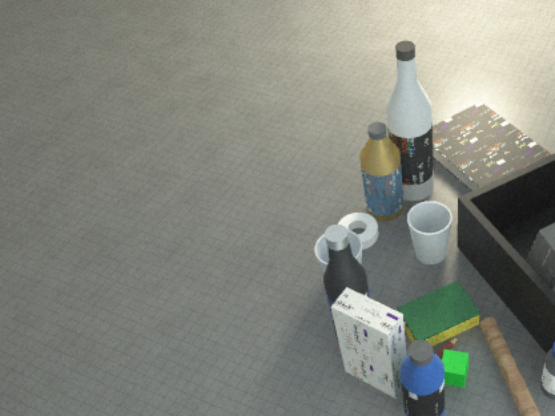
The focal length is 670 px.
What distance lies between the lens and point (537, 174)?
102.9 cm

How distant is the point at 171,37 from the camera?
1706 millimetres

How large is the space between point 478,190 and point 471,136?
0.834 feet

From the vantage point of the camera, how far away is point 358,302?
2.804ft

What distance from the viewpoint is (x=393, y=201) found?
3.705ft

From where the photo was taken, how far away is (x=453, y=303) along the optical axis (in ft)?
3.21

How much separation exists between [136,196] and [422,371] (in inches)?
28.15

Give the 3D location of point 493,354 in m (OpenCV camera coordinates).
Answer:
(0.309, 0.213, 0.927)

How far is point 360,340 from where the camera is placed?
87.3cm

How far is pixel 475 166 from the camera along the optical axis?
3.849 feet

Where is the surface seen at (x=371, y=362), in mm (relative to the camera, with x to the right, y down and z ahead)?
(127, 209, 895)

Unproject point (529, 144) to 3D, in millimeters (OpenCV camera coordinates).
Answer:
(466, -120, 1188)

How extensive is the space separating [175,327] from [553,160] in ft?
2.16

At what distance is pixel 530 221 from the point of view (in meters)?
1.09

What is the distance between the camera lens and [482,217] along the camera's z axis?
3.183 feet
